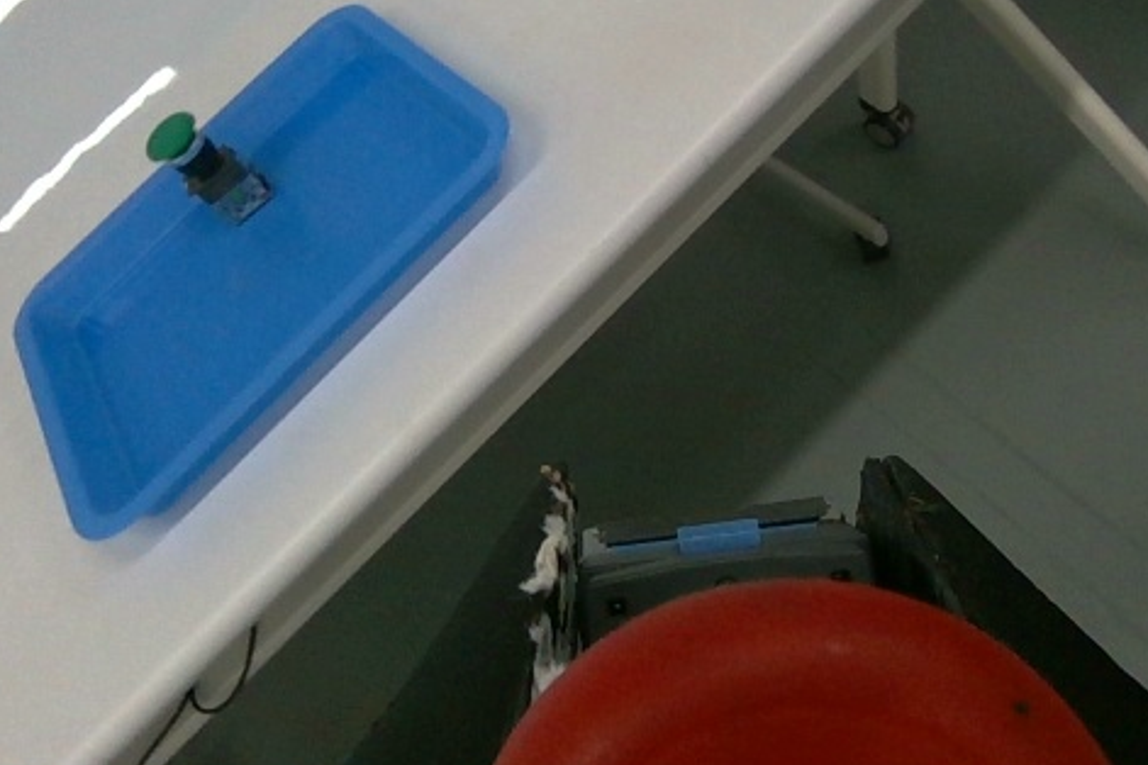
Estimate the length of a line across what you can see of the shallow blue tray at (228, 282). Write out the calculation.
Actual size ≈ 31.6 cm
Opposite edges: (52, 452), (447, 71)
Size in pixels = sqrt((447 - 52)^2 + (452 - 71)^2) = 549 px
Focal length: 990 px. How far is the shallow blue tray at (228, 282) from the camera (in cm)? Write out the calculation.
Distance = focal length * actual size / size in pixels = 990 * 31.6 / 549 = 57.0 cm
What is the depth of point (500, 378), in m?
0.514
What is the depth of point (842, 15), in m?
0.535
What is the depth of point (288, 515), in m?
0.506
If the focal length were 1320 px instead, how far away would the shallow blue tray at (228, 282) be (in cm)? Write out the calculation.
Distance = focal length * actual size / size in pixels = 1320 * 31.6 / 549 = 76.0 cm
